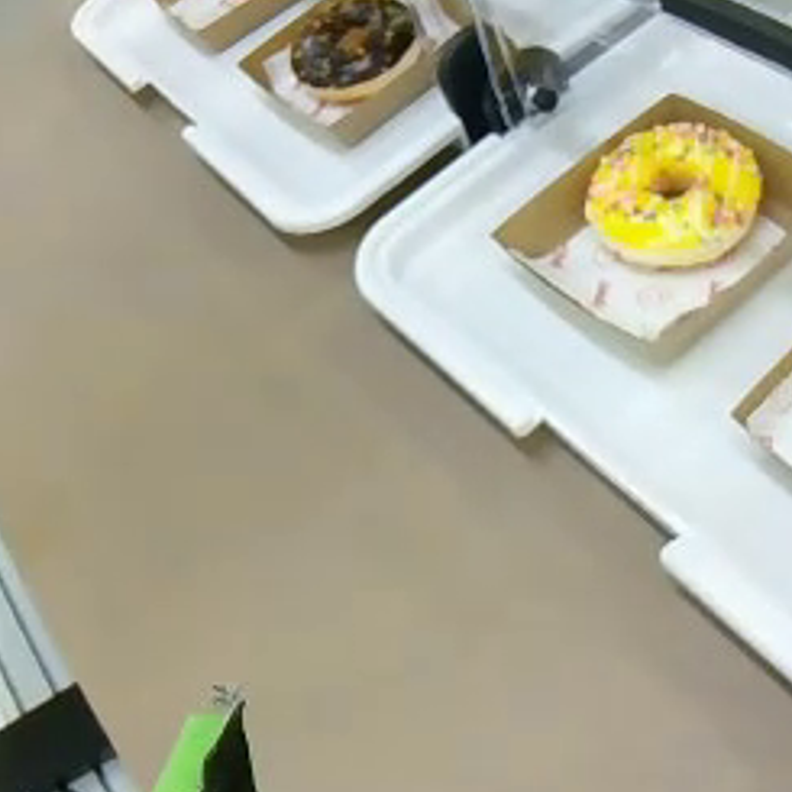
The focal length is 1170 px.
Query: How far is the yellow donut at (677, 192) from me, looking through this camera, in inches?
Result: 24.5 inches
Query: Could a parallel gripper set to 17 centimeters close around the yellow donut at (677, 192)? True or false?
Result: true
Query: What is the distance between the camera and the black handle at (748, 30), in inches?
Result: 16.5 inches
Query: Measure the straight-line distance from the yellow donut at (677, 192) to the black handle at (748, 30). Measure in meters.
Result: 0.206 meters
